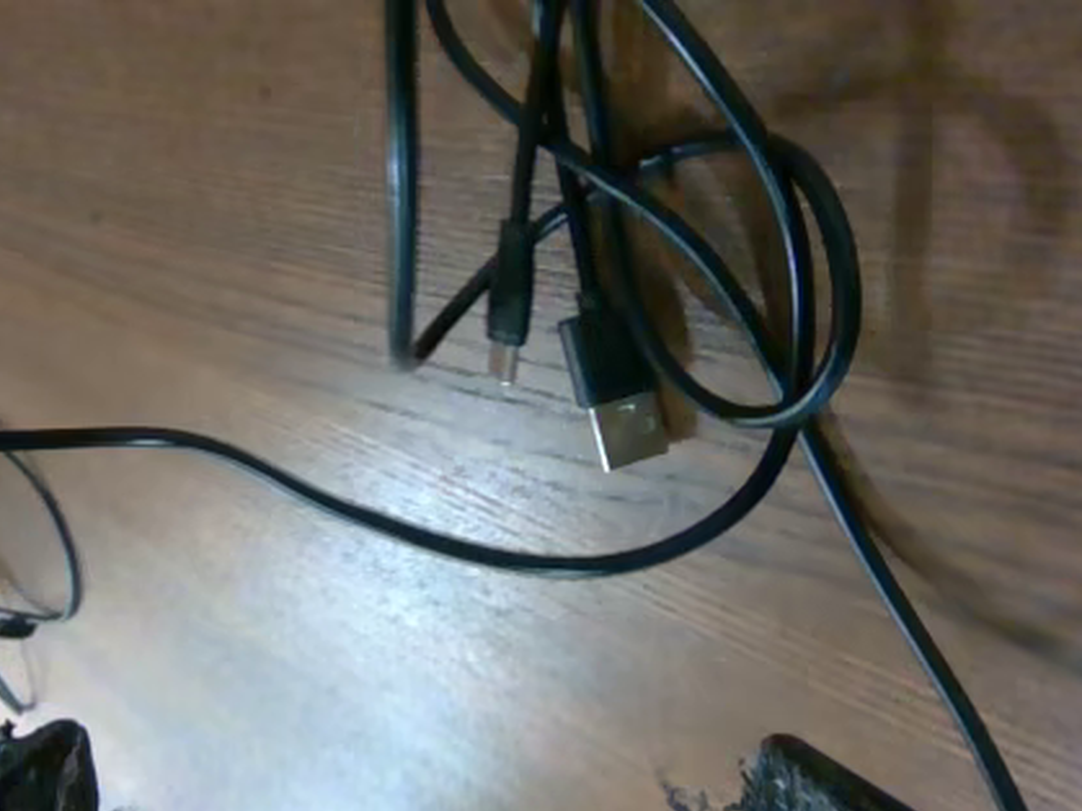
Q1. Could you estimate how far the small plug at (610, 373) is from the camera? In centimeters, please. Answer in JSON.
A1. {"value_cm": 15.0}

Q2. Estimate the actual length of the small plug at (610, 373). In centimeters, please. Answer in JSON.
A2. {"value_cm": 3.2}

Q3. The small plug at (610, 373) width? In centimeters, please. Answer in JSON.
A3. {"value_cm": 1.4}

